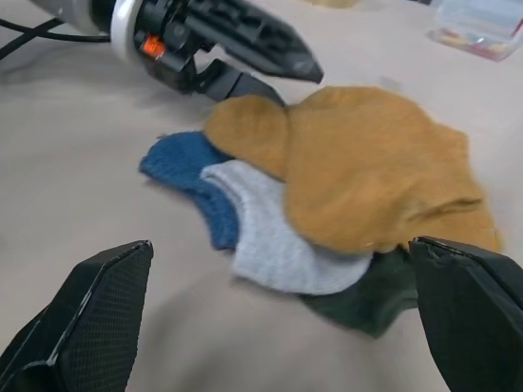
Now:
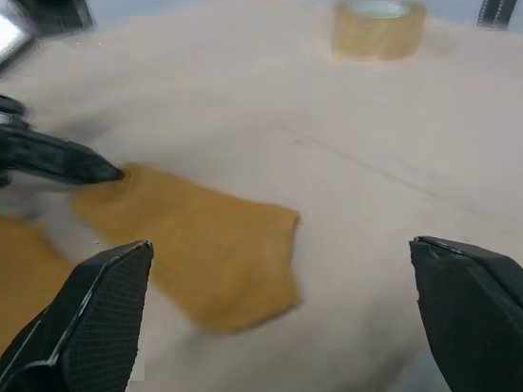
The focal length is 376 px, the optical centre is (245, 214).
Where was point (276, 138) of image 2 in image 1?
hidden
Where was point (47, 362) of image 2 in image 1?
on the gripper
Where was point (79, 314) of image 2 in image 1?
on the gripper
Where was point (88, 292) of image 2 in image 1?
on the gripper
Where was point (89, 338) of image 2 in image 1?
on the gripper
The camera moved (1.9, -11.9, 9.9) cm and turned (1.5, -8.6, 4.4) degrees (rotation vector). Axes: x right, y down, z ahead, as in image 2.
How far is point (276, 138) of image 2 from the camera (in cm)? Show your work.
Same point in image 1: hidden, so can't triangulate
Estimated depth: about 29.8 cm
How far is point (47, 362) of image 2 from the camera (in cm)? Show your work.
Same point in image 1: it moves with the camera, so can't triangulate
Estimated depth: about 5.6 cm
